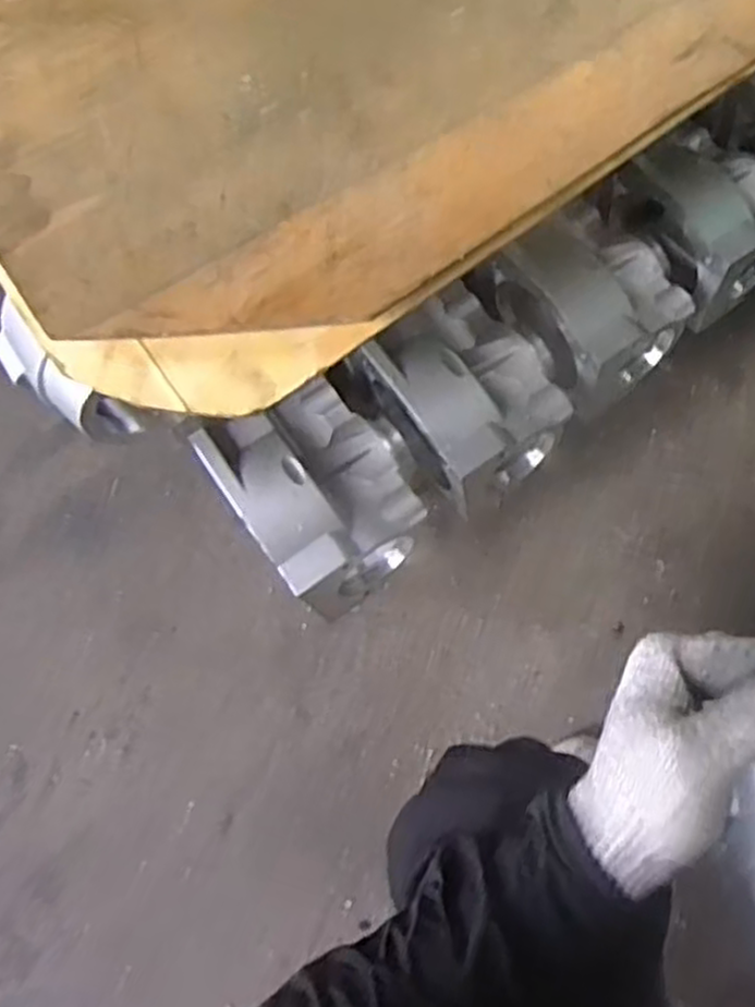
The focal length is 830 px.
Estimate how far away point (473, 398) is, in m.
0.69
